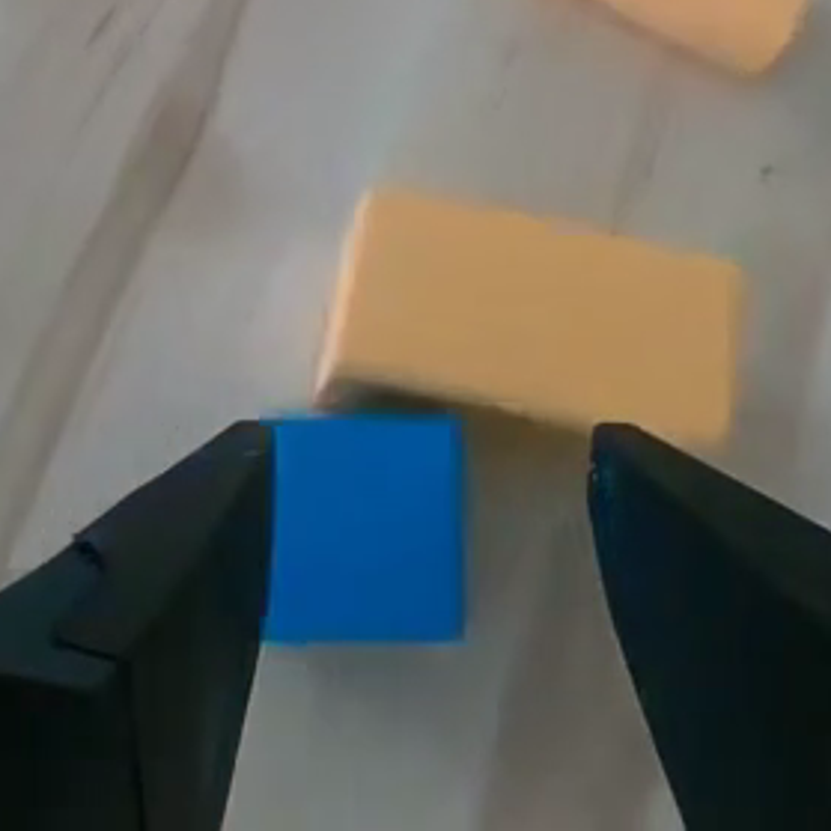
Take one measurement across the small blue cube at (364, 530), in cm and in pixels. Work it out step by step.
Real size: about 3.1 cm
Edge pixels: (364, 412), (364, 641)
Size in the image = 641 - 412 = 229 px
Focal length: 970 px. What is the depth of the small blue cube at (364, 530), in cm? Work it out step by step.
Distance from the camera = focal length * real size / size in the image = 970 * 3.1 / 229 = 13.1 cm
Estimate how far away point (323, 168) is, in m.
0.17
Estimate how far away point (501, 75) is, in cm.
18.5
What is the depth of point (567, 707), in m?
0.16
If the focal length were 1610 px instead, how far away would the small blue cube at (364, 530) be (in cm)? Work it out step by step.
Distance from the camera = focal length * real size / size in the image = 1610 * 3.1 / 229 = 21.8 cm
